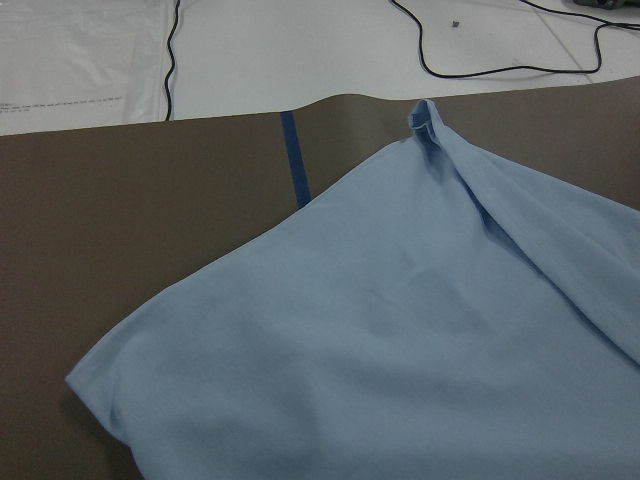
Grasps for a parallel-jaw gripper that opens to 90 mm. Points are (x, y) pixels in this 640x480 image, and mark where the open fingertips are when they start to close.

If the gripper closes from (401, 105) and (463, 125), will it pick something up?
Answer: No

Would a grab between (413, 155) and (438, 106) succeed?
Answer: Yes

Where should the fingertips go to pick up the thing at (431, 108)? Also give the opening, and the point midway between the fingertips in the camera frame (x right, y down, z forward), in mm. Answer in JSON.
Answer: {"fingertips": [[393, 121], [458, 141]], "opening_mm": 52, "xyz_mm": [82, -88, 364]}

